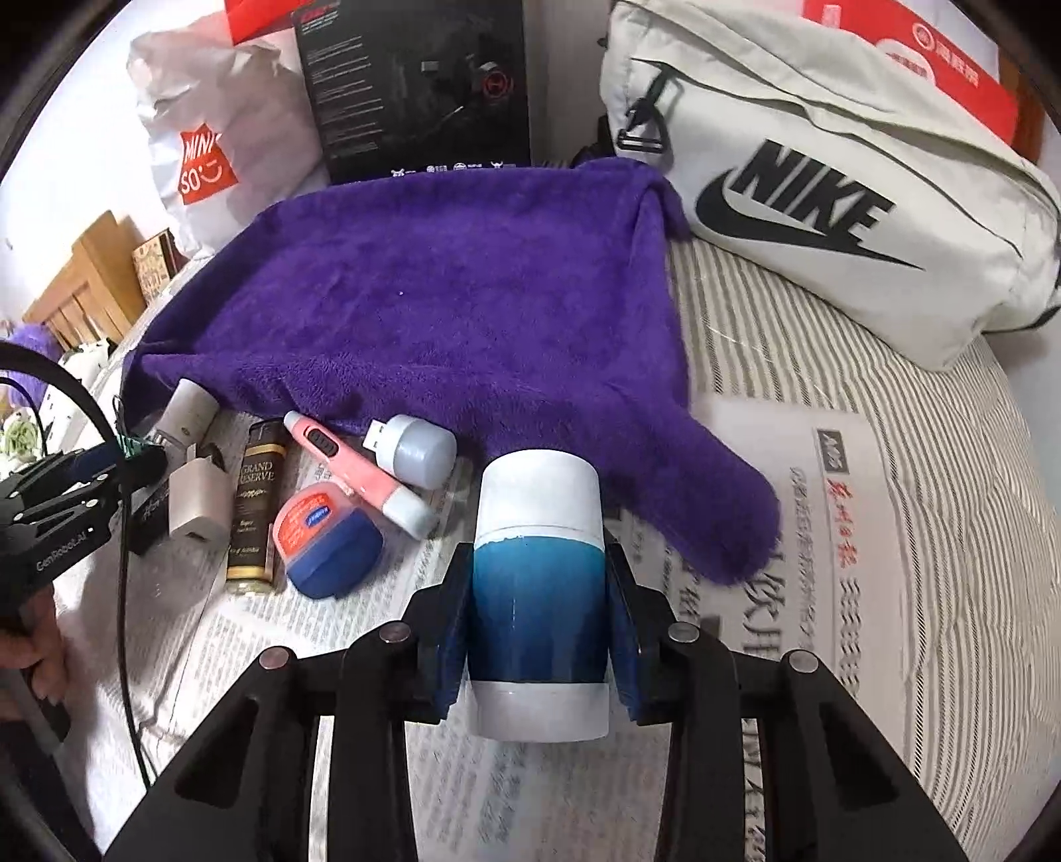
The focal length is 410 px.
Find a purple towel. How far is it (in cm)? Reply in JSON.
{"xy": [499, 306], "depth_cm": 19.6}
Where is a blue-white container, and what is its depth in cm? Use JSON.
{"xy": [539, 594], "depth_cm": 9.1}
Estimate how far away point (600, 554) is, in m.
0.10
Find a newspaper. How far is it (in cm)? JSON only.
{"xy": [484, 797], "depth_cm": 8.7}
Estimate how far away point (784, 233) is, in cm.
18.5
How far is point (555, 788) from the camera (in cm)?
8.9
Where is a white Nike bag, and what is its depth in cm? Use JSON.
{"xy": [815, 160], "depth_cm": 13.9}
